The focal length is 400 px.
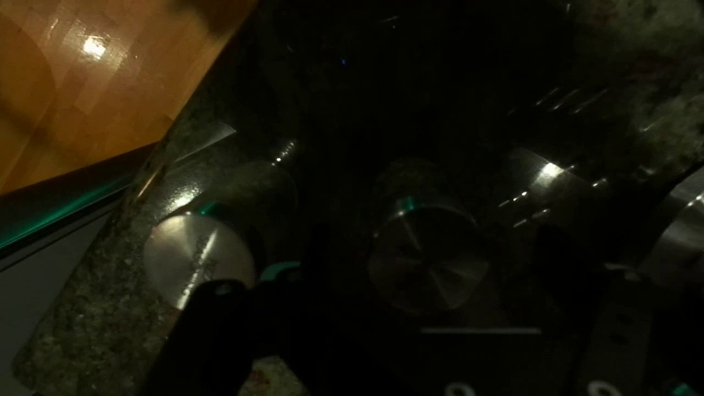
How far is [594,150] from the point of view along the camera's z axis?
22.0 cm

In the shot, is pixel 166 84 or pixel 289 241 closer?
pixel 289 241

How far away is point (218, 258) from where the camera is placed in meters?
0.149

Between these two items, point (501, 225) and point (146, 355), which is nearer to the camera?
point (501, 225)

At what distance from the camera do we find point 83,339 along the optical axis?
280 millimetres

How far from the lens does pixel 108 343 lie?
280 mm

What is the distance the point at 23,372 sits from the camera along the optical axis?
11.47 inches

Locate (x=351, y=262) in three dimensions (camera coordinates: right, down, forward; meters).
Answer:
(-0.002, 0.039, 0.249)

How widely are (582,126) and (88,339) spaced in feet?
1.119

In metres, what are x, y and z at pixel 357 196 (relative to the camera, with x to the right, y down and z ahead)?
(0.002, -0.002, 0.236)

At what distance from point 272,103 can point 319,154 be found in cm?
3.8

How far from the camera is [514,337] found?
0.318ft

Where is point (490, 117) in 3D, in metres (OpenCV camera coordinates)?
(0.073, -0.044, 0.217)

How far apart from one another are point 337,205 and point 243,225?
0.092 metres

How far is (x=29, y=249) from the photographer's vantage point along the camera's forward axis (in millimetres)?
438

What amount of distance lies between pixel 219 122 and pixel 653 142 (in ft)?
0.777

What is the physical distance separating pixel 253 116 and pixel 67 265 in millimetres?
375

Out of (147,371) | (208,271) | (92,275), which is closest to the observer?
(208,271)

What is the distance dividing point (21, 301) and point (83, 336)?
0.174 m

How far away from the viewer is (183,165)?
0.777ft

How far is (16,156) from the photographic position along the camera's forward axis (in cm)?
125.8

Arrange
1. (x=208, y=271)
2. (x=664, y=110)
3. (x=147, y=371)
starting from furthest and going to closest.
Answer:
1. (x=147, y=371)
2. (x=664, y=110)
3. (x=208, y=271)

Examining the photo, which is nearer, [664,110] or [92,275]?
[664,110]
